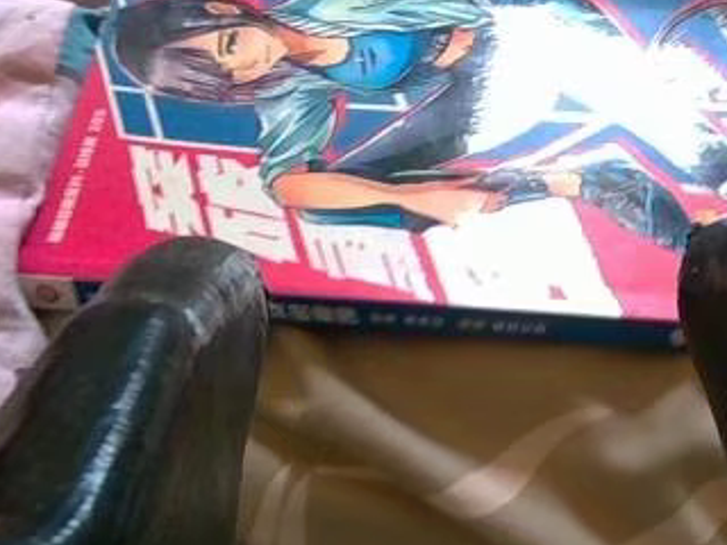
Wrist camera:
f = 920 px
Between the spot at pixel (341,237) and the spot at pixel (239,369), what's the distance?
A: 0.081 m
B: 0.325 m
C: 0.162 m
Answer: C: 0.162 m
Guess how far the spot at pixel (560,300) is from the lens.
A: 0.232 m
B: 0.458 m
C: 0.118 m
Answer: A: 0.232 m
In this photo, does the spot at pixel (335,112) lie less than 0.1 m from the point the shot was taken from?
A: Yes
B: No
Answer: B: No
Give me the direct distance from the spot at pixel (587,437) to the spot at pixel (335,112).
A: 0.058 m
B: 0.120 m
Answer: B: 0.120 m
